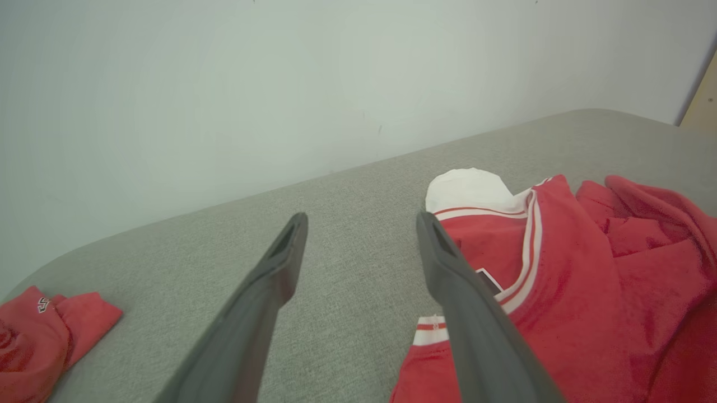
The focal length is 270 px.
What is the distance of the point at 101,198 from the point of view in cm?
45.3

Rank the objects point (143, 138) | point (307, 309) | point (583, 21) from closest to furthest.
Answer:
point (307, 309)
point (143, 138)
point (583, 21)

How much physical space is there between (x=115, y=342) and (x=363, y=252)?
0.22 meters

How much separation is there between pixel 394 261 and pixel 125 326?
0.24 m

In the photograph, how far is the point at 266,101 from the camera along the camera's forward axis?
1.547 feet

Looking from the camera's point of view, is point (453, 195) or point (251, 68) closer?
point (453, 195)

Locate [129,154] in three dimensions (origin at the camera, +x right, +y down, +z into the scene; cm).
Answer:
(-38.1, -9.9, 43.7)

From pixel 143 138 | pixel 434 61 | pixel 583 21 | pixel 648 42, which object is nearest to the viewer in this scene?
pixel 143 138

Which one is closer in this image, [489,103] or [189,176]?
[189,176]

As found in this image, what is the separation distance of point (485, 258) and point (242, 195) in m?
0.47

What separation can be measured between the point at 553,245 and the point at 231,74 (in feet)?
1.62

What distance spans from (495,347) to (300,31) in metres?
0.52

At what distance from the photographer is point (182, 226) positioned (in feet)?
1.15

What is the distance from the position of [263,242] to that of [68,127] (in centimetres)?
39.6

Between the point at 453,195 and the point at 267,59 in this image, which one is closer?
the point at 453,195

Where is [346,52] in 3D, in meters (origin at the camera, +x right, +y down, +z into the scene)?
(-0.022, -0.287, 0.477)

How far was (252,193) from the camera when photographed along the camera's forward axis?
54.1 centimetres

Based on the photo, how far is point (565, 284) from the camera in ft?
0.57

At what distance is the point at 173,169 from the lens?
0.47 m

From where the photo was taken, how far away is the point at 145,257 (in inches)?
11.91

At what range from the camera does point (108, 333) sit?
22.2cm

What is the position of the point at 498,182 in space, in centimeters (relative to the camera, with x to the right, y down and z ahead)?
(15.8, -3.5, 30.5)

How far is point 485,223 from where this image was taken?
0.21 meters
